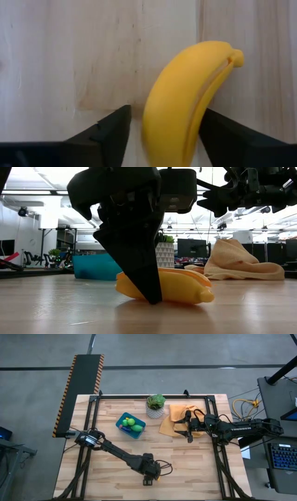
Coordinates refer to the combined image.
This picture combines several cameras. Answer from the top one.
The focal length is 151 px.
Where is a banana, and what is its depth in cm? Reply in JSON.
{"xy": [185, 102], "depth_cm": 7.8}
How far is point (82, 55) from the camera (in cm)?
10.0
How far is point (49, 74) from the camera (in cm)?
9.9
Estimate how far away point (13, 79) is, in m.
0.098
